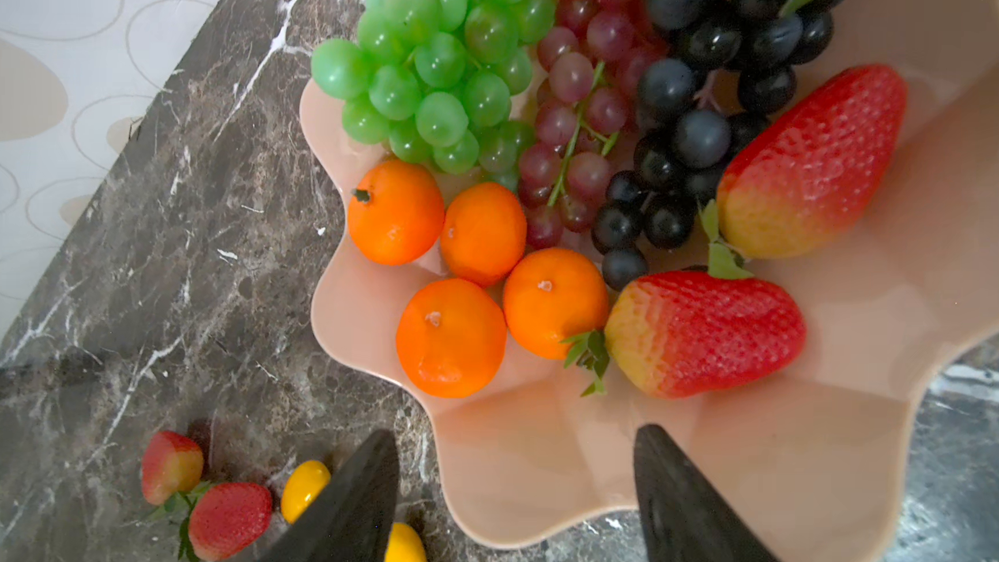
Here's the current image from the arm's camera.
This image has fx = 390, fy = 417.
Say the fruit bowl at (950, 264) is blown rightward. Does it drift toward the middle or the edge of the image?
The edge
If the wrist turned the camera toward the red strawberry at (800, 182), would it be turning right or left?
Right
